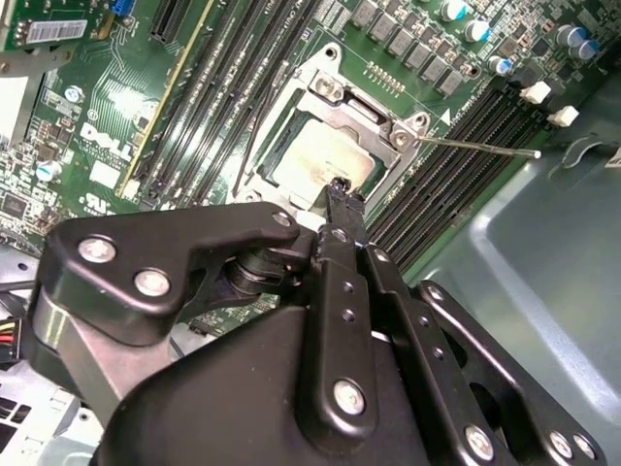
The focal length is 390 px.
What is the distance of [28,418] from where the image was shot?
220 mm

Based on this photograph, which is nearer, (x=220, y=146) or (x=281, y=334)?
(x=281, y=334)

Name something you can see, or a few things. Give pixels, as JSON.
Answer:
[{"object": "wire lever", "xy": [480, 148]}]

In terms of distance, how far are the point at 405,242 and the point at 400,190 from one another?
33 millimetres

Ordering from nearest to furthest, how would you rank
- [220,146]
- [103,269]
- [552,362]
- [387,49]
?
[103,269]
[552,362]
[387,49]
[220,146]

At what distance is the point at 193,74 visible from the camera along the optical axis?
17.5cm

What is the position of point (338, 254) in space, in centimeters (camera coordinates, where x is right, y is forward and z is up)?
(0.9, 11.5, -0.7)

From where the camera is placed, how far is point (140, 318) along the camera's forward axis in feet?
0.211

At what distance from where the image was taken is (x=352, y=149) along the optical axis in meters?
0.192

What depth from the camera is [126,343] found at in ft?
0.219

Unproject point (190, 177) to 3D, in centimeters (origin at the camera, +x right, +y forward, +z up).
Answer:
(-6.3, 20.2, 2.8)

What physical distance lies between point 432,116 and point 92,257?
0.565ft

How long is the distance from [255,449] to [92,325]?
0.116ft

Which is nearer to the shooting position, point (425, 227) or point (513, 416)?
point (513, 416)

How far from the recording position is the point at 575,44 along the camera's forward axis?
17.0 centimetres

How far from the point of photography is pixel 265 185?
20.2 cm

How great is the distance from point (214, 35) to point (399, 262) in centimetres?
15.8

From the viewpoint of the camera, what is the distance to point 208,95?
0.182 metres
